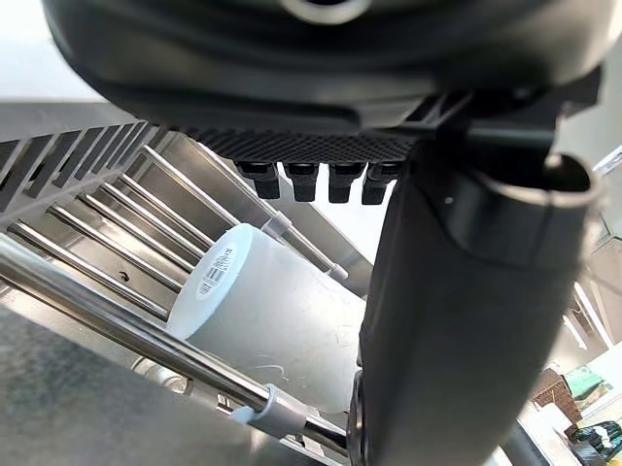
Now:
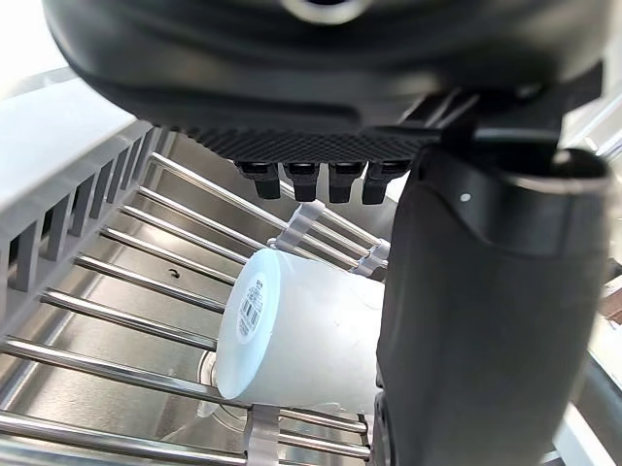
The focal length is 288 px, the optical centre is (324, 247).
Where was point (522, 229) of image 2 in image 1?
on the gripper
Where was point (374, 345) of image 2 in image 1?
[323, 318]
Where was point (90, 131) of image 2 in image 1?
hidden
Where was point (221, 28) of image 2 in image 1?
on the gripper
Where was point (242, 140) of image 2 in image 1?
on the gripper
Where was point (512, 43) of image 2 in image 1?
on the gripper
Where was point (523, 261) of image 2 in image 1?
on the gripper
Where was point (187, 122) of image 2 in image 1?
on the gripper
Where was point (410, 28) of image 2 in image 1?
on the gripper
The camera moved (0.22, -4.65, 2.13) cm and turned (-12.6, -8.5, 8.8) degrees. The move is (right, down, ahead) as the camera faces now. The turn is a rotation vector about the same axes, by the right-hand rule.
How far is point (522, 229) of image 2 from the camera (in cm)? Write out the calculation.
Same point in image 1: it moves with the camera, so can't triangulate
Depth by eye ≈ 4.0 cm
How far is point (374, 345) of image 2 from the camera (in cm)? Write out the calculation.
Same point in image 1: (323, 318)
Lens distortion: small
With the camera's turn undone = (323, 318) rotated by (12.6, 8.5, -8.8) degrees = (371, 250)
Disparity in y = 250 - 345 = -95 px
Pixels from centre = 250 - 247 = 3 px
Depth = (focal length × move down - pixels from centre × move ahead) / disparity = (288 × (-4.65) - 3 × 2.13) / (-95) = (-1339.2 - 6.39) / (-95) = -1345.59 / (-95) = 14.2 cm
